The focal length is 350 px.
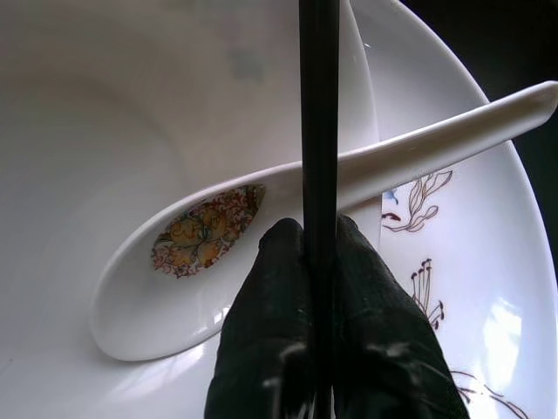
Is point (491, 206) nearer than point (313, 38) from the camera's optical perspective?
No

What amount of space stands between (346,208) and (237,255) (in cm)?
3.9

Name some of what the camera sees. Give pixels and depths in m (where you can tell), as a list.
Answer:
- white ceramic spoon (219, 253): 0.116 m
- thin black stick (320, 106): 0.070 m
- white bowl (131, 113)

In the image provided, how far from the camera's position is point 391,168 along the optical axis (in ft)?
0.321

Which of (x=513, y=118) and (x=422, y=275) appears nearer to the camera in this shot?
(x=513, y=118)

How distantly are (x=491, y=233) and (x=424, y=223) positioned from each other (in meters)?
0.025

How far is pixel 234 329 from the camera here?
62 mm

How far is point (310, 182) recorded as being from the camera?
0.073m

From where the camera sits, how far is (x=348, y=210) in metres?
0.120

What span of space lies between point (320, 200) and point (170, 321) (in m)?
0.073

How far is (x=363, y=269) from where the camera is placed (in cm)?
6.8

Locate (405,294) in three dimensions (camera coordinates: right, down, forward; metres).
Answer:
(0.024, 0.017, 0.066)

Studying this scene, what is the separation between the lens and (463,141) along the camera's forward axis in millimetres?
103

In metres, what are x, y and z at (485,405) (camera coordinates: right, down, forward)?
(0.071, 0.068, 0.119)

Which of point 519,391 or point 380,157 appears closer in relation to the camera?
point 380,157

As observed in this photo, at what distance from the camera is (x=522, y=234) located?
5.15 inches

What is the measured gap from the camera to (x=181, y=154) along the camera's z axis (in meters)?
0.125

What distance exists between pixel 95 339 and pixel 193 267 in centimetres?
3.6
